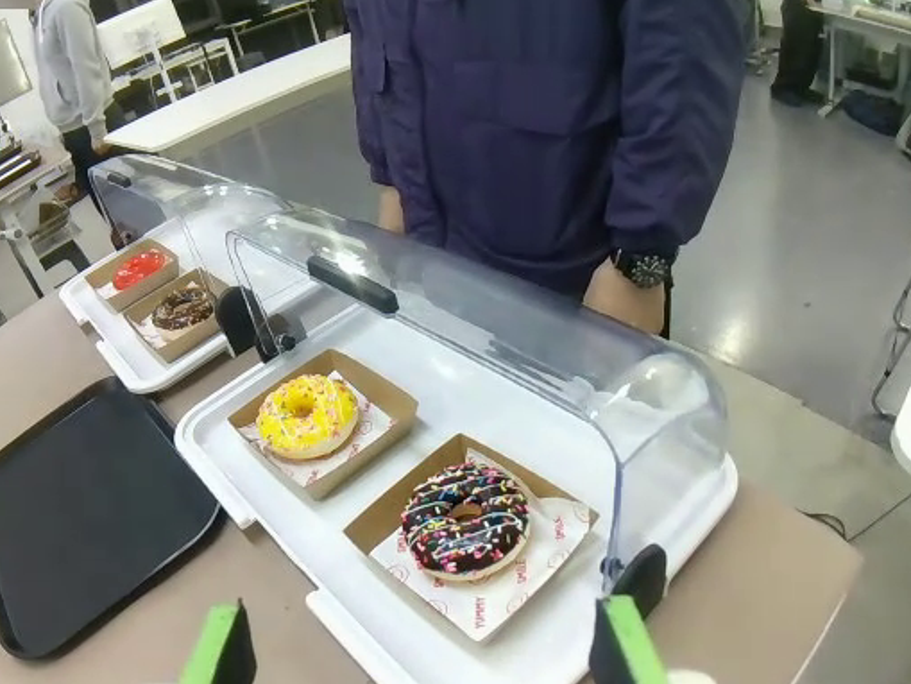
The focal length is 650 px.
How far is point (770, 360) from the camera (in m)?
1.544
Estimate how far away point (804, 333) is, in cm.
156.6
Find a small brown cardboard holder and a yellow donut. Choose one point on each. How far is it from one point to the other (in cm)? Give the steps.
Small brown cardboard holder: at (398, 405), depth ≈ 56.7 cm
Yellow donut: at (306, 419), depth ≈ 56.6 cm
Gap in the image plane ≈ 8.1 cm
Depth gap = 56.7 − 56.6 = 0.1 cm
Straight-line distance = √(gap in the image plane² + depth gap²) = √(8.1² + 0.1²) = 8.1 cm
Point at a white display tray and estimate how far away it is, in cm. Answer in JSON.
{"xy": [444, 679], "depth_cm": 40.7}
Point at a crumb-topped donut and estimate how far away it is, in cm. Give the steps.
Location: (464, 518)
Opposite edges: (412, 551), (521, 492)
Size in pixels = √((521 − 412)² + (551 − 492)²) = 124 px
Real size ≈ 8.8 cm
Distance = focal length × real size / size in pixels = 650 × 8.8 / 124 = 46.1 cm
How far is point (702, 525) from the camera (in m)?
0.394
